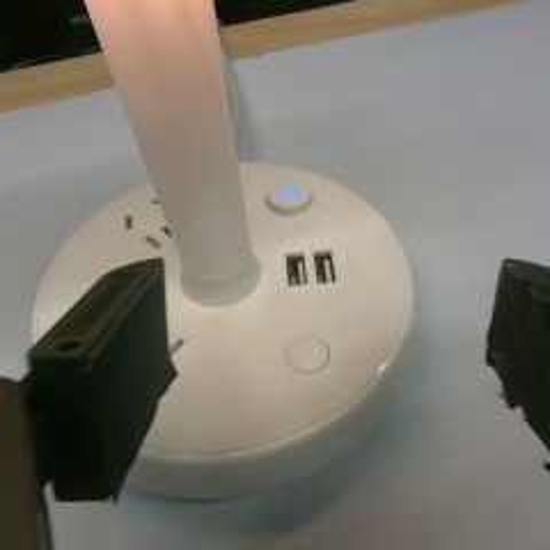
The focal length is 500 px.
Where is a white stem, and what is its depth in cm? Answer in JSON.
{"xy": [156, 33], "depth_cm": 8.8}
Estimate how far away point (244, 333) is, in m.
0.14
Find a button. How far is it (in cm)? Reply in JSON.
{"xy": [305, 354], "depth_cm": 13.4}
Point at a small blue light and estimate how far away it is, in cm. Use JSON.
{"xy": [289, 191], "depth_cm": 17.3}
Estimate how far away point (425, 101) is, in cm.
26.2
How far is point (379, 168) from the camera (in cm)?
22.8
